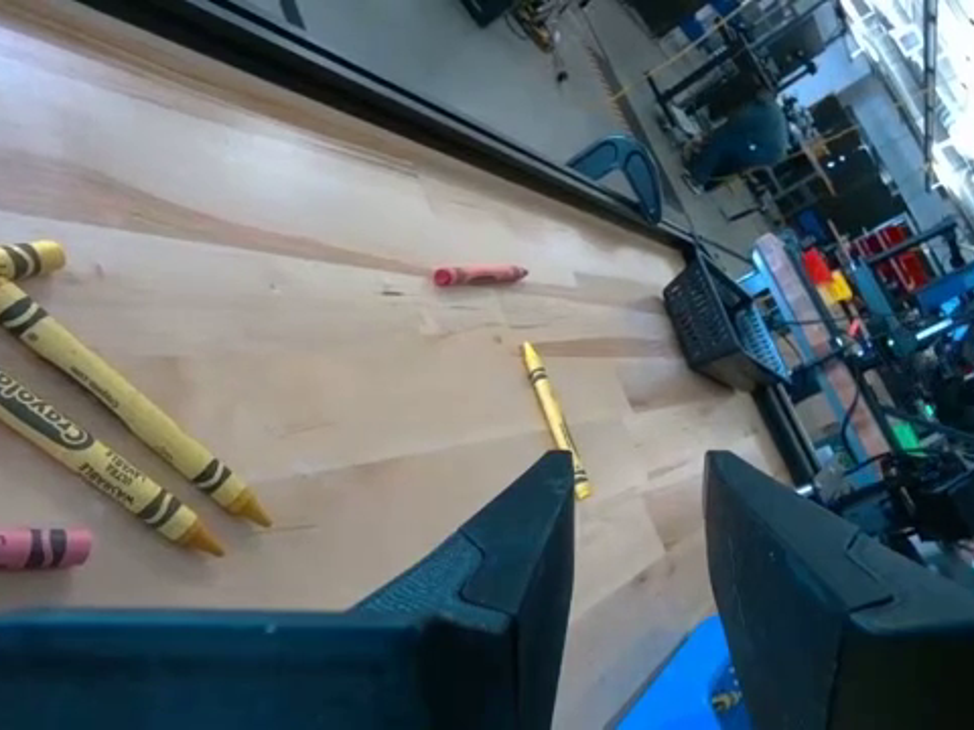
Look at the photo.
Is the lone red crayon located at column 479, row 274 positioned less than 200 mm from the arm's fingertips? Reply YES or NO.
NO
